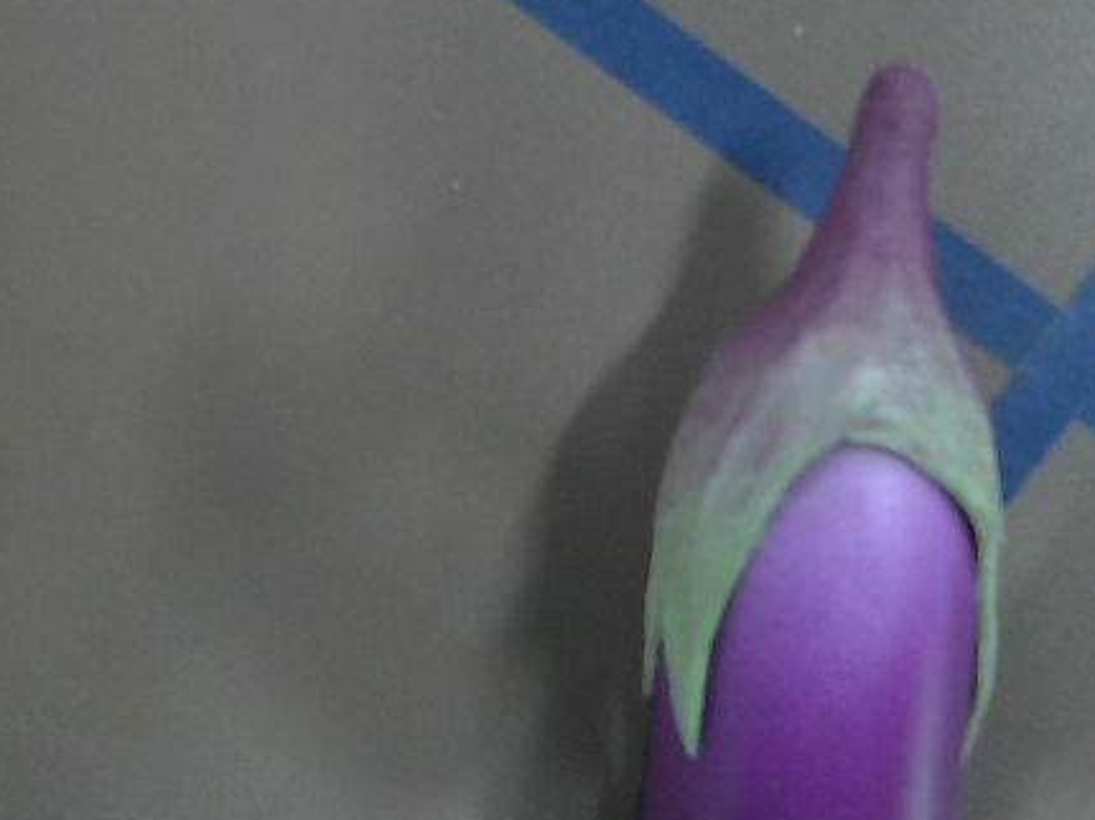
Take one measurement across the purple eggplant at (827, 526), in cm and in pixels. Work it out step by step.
Actual span ≈ 3.6 cm
Edge pixels: (657, 517), (998, 535)
Span in pixels = √((998 - 657)² + (535 - 517)²) = 341 px
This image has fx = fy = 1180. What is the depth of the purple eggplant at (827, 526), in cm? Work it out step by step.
Depth = focal length × actual span / span in pixels = 1180 × 3.6 / 341 = 12.5 cm
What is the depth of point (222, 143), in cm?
15.0
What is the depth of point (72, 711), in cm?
15.6
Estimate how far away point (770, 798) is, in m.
0.113
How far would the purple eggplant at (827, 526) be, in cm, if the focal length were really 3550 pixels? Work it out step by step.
Depth = focal length × actual span / span in pixels = 3550 × 3.6 / 341 = 37.5 cm
